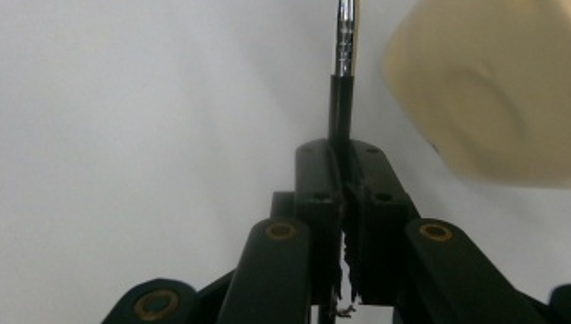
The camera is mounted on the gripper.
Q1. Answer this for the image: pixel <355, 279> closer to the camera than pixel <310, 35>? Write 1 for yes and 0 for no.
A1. 1

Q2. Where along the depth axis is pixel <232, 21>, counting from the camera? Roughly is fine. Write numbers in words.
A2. eighteen centimetres

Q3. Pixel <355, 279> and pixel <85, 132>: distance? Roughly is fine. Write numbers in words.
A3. fifteen centimetres

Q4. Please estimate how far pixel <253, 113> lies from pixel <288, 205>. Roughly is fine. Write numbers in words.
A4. ten centimetres

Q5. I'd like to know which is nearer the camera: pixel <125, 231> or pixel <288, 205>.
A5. pixel <288, 205>

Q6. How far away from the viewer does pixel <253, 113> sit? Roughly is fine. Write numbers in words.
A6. eighteen centimetres

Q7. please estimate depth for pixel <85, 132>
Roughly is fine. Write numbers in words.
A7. eighteen centimetres

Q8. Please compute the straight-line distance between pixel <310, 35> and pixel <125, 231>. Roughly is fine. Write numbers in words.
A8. thirteen centimetres

